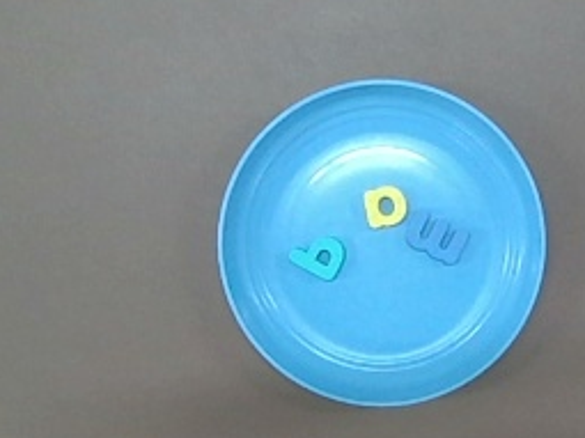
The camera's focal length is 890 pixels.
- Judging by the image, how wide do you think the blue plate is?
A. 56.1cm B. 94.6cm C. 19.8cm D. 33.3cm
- C.
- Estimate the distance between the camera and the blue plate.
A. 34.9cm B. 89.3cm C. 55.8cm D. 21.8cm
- C.
